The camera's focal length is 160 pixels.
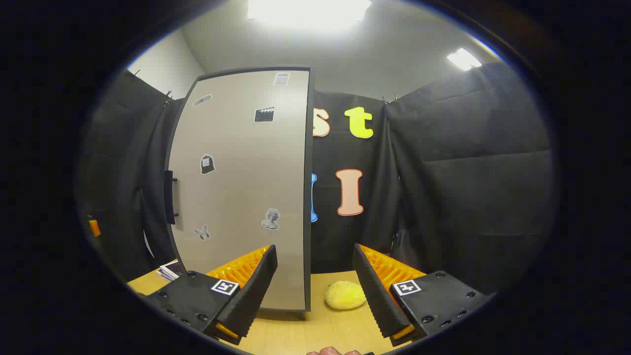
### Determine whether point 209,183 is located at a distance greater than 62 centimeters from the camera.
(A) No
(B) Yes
(A) No

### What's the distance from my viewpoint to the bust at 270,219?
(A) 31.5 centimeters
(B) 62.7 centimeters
(A) 31.5 centimeters

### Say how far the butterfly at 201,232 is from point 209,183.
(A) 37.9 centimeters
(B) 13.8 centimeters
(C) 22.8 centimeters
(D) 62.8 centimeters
(B) 13.8 centimeters

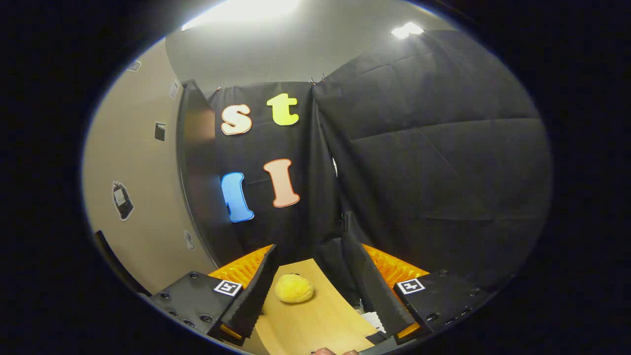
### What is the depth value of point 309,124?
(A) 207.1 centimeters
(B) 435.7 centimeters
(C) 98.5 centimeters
(C) 98.5 centimeters

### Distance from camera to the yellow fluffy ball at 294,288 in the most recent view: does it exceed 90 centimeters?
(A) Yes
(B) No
(B) No

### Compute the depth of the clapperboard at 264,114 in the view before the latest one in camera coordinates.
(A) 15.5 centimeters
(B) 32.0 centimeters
(B) 32.0 centimeters

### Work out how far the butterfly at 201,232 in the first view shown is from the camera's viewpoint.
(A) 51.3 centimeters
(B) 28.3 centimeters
(B) 28.3 centimeters

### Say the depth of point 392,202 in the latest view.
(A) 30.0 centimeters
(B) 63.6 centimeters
(B) 63.6 centimeters

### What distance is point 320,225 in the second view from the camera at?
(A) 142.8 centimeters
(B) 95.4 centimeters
(B) 95.4 centimeters

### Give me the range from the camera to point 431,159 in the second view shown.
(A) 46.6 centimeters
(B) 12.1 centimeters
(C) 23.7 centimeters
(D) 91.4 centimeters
(A) 46.6 centimeters

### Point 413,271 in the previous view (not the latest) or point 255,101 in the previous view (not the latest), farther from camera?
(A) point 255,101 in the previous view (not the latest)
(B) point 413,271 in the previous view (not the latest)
(A) point 255,101 in the previous view (not the latest)

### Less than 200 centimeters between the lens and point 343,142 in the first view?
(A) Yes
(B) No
(A) Yes

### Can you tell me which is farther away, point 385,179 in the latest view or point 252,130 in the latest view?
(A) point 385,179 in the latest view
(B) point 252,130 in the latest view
(B) point 252,130 in the latest view

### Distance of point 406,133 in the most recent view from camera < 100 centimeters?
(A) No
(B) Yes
(B) Yes

